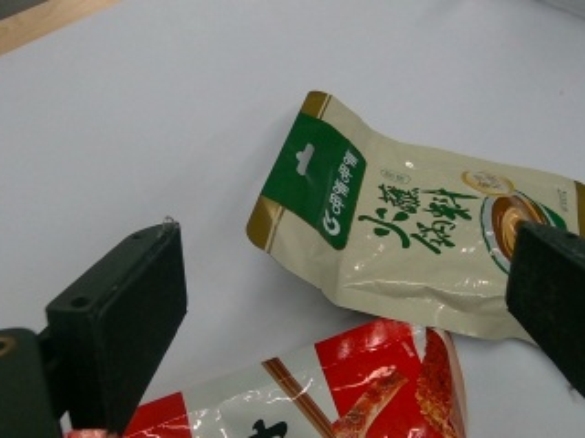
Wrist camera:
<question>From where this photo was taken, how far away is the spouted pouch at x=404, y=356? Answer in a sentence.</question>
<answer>I can't tell, because I don't see any spouted pouch.</answer>
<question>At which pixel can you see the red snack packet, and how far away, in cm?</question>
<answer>x=328, y=391, 19.3 cm</answer>
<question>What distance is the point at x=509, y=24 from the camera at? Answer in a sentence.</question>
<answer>The estimated depth of the point at x=509, y=24 from the camera is 37.8 cm.</answer>
